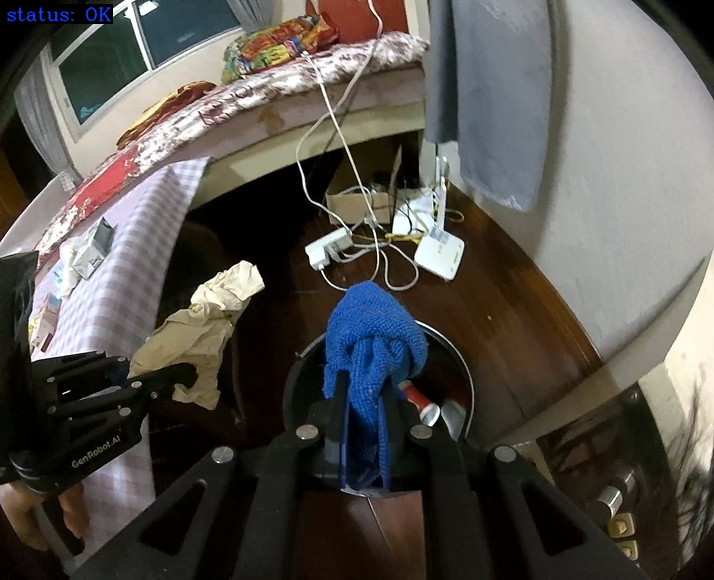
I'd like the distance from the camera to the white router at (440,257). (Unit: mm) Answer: 685
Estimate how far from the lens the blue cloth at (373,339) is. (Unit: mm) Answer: 112
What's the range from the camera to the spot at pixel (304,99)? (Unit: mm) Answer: 505
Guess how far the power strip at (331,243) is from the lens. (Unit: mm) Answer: 746
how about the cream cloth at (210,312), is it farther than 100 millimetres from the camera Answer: Yes.
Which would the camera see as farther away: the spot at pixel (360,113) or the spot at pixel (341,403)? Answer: spot at pixel (360,113)
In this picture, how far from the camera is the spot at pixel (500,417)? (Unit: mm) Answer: 484
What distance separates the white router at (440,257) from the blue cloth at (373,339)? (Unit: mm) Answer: 625
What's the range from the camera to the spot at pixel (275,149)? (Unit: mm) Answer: 598
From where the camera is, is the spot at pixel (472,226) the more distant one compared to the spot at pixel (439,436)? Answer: Yes.
